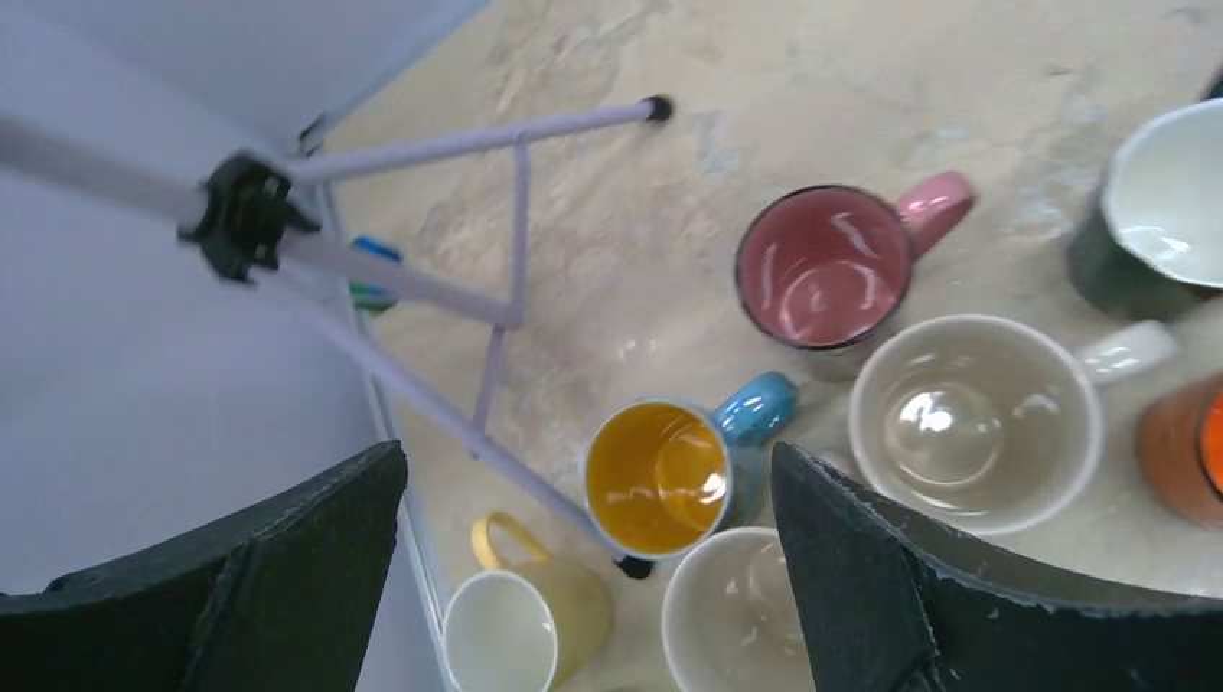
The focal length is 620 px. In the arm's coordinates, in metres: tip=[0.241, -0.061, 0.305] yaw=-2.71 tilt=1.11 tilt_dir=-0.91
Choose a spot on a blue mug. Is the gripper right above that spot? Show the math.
Blue mug: at (655, 477)
Going straight down, the gripper lands at: (790, 477)
Offset right in the picture: about -0.090 m
Offset up in the picture: about 0.001 m
Picture right, in the arm's axes = (cos(yaw), sin(yaw)) = (cos(-2.71), sin(-2.71)) = (-0.908, -0.418)
Picture up, in the arm's axes = (-sin(yaw), cos(yaw)) = (0.418, -0.908)
Move = offset right * picture right + offset up * picture up = -0.090 * (-0.908, -0.418) + 0.001 * (0.418, -0.908) = (0.082, 0.037) m
Target = tip + move = (0.241, -0.061) + (0.082, 0.037) = (0.323, -0.024) m
Length of the move = sqrt(0.082^2 + 0.037^2) = 0.090 m
Lined up (within 0.02 m)? 0.090 >= 0.02, so no
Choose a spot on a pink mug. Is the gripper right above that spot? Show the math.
Pink mug: at (825, 265)
Going straight down, the gripper lands at: (790, 477)
Offset right in the picture: about 0.034 m
Offset up in the picture: about 0.138 m
Picture right, in the arm's axes = (cos(yaw), sin(yaw)) = (cos(-2.71), sin(-2.71)) = (-0.908, -0.418)
Picture up, in the arm's axes = (-sin(yaw), cos(yaw)) = (0.418, -0.908)
Move = offset right * picture right + offset up * picture up = 0.034 * (-0.908, -0.418) + 0.138 * (0.418, -0.908) = (0.027, -0.140) m
Target = tip + move = (0.241, -0.061) + (0.027, -0.140) = (0.268, -0.201) m
Length of the move = sqrt(0.027^2 + (-0.140)^2) = 0.143 m
Lined up (within 0.02 m)? 0.143 >= 0.02, so no
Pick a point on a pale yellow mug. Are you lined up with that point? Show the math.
Pale yellow mug: at (521, 622)
Going straight down, the gripper lands at: (790, 477)
Offset right in the picture: about -0.183 m
Offset up in the picture: about -0.098 m
Picture right, in the arm's axes = (cos(yaw), sin(yaw)) = (cos(-2.71), sin(-2.71)) = (-0.908, -0.418)
Picture up, in the arm's axes = (-sin(yaw), cos(yaw)) = (0.418, -0.908)
Move = offset right * picture right + offset up * picture up = -0.183 * (-0.908, -0.418) + (-0.098) * (0.418, -0.908) = (0.125, 0.165) m
Target = tip + move = (0.241, -0.061) + (0.125, 0.165) = (0.366, 0.104) m
Length of the move = sqrt(0.125^2 + 0.165^2) = 0.207 m
Lined up (within 0.02 m)? 0.207 >= 0.02, so no
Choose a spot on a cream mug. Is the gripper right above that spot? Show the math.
Cream mug: at (974, 424)
Going straight down, the gripper lands at: (790, 477)
Offset right in the picture: about 0.111 m
Offset up in the picture: about 0.031 m
Picture right, in the arm's axes = (cos(yaw), sin(yaw)) = (cos(-2.71), sin(-2.71)) = (-0.908, -0.418)
Picture up, in the arm's axes = (-sin(yaw), cos(yaw)) = (0.418, -0.908)
Move = offset right * picture right + offset up * picture up = 0.111 * (-0.908, -0.418) + 0.031 * (0.418, -0.908) = (-0.088, -0.075) m
Target = tip + move = (0.241, -0.061) + (-0.088, -0.075) = (0.153, -0.136) m
Length of the move = sqrt((-0.088)^2 + (-0.075)^2) = 0.116 m
Lined up (within 0.02 m)? 0.116 >= 0.02, so no
